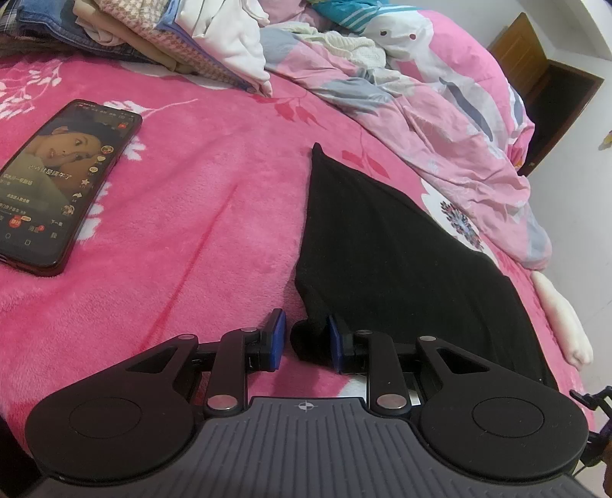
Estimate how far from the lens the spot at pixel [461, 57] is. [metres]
0.645m
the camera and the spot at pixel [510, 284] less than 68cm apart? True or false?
true
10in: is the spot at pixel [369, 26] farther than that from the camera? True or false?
true
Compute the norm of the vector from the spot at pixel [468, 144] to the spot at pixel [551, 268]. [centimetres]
137.3cm
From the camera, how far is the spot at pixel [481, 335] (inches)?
9.9in
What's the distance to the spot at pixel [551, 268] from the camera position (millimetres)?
1317mm
